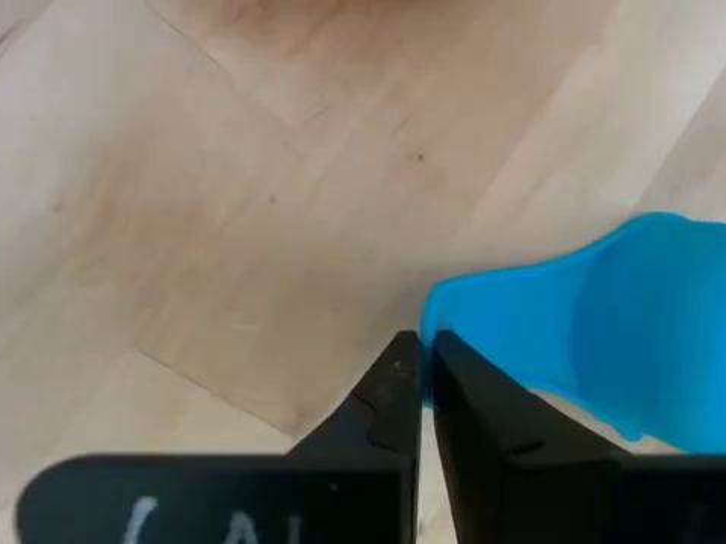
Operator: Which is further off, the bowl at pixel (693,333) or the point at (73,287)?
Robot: bowl at pixel (693,333)
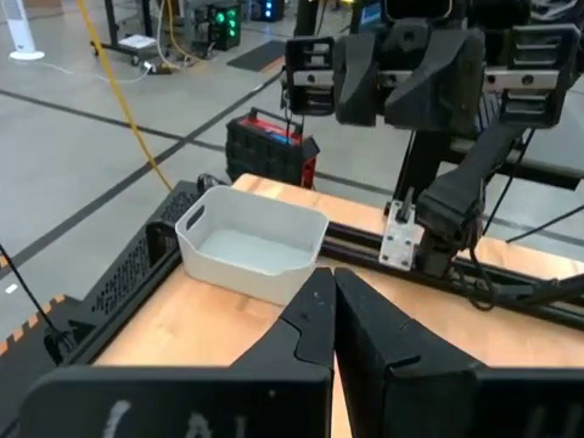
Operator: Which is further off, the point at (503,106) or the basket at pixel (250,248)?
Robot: basket at pixel (250,248)
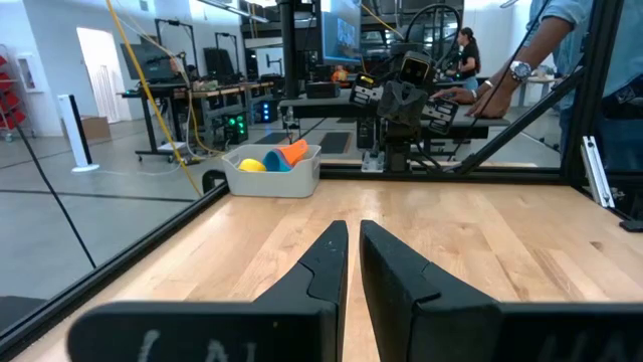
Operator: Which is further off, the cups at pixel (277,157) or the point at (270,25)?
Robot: point at (270,25)
